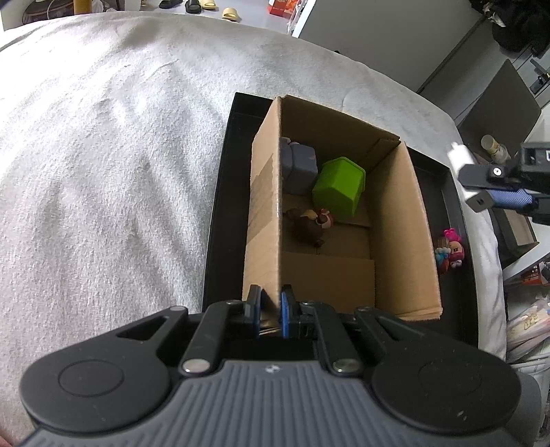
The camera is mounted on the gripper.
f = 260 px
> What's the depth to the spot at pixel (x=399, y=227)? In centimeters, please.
about 24.0 cm
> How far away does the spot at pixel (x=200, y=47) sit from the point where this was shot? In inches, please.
about 15.0 in
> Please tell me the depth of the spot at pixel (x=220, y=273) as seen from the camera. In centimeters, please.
about 22.7 cm
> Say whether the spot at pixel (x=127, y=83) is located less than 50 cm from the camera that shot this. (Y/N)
Y
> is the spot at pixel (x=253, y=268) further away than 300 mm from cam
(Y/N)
N
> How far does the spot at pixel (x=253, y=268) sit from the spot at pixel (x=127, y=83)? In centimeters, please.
about 34.7 cm
